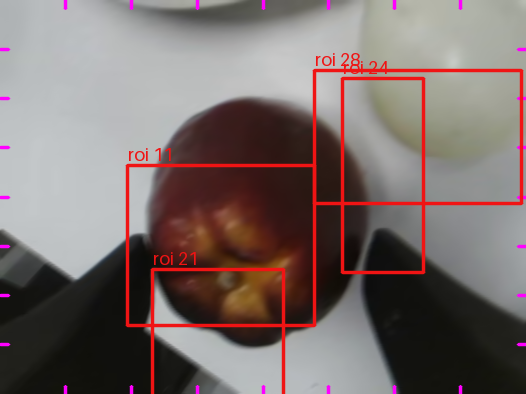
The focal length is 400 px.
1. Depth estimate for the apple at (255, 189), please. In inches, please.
3.8
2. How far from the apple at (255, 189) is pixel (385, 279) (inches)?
1.7
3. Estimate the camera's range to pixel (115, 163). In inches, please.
6.5
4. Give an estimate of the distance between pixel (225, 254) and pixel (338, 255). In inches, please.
1.2
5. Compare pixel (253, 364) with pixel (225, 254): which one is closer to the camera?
pixel (225, 254)
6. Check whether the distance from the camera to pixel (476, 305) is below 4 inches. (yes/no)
Yes.
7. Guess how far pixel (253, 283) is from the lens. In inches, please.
3.8
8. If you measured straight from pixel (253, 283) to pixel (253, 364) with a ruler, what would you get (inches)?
3.8
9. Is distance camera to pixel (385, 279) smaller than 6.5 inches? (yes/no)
Yes.
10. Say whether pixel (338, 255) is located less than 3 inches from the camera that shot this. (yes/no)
No.
